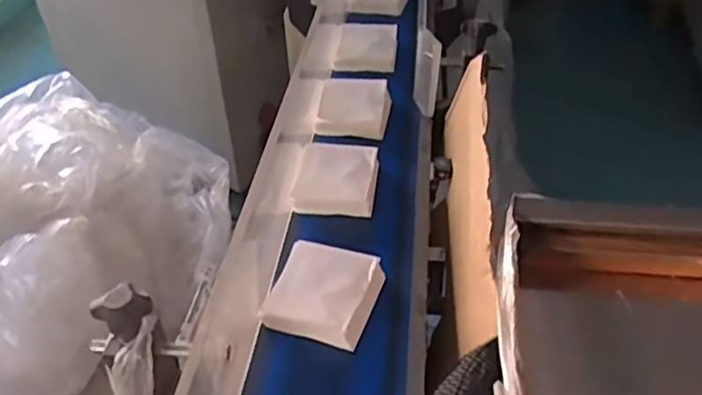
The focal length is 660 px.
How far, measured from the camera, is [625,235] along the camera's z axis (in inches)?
23.88

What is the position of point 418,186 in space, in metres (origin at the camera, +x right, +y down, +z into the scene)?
(0.085, -0.014, 0.828)

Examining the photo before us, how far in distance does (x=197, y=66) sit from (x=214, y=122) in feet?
0.572

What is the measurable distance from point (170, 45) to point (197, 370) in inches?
60.45

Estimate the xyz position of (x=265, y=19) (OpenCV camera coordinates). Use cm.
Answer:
(-23.7, -49.6, 183.2)

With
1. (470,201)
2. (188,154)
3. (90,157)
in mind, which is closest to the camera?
(470,201)

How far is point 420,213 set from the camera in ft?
2.581

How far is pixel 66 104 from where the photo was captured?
1.008 meters

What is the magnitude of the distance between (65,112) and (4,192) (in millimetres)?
156

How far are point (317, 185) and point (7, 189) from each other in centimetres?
46.8

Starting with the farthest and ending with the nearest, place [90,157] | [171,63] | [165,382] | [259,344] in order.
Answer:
[171,63]
[90,157]
[259,344]
[165,382]

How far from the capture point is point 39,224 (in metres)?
0.942

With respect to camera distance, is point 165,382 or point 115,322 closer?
point 115,322

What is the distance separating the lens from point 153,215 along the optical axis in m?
1.016

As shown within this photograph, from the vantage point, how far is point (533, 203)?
2.043ft

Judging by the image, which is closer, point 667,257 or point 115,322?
point 115,322

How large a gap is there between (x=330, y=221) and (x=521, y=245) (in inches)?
9.03

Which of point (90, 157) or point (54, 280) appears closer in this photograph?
point (54, 280)

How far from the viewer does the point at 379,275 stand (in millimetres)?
656

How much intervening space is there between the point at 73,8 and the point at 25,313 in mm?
1434

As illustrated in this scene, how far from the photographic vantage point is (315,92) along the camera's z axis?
2.985 ft

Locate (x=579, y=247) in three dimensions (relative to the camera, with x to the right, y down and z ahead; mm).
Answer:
(212, 46, 607)

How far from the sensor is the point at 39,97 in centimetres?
114.2
